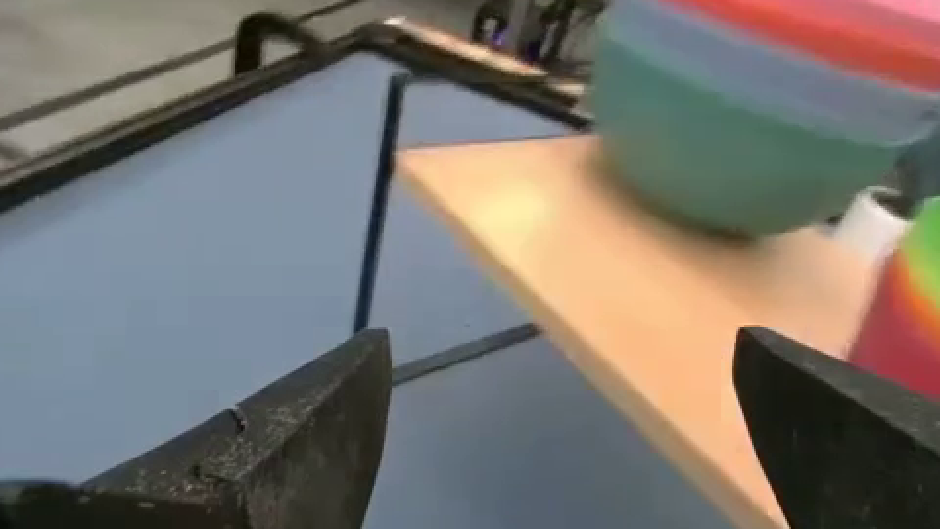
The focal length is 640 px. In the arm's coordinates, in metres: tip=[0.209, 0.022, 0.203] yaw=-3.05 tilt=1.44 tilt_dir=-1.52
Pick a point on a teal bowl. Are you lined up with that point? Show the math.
Teal bowl: at (751, 173)
Going straight down, the gripper lands: below the image
Gap right in the image ≈ 0.088 m
Gap up in the image ≈ 0.146 m
Image right, in the arm's axes = (cos(yaw), sin(yaw)) = (cos(-3.05), sin(-3.05)) = (-0.996, -0.091)
Image up, in the arm's axes = (-sin(yaw), cos(yaw)) = (0.091, -0.996)
Move = gap right · image right + gap up · image up = 0.088 · (-0.996, -0.091) + 0.146 · (0.091, -0.996) = (-0.074, -0.153) m
New position = tip + move = (0.209, 0.022) + (-0.074, -0.153) = (0.135, -0.131) m
Distance to move = √((-0.074)² + (-0.153)²) = 0.170 m
Lined up (within 0.02 m)? 0.170 ≥ 0.02, so no
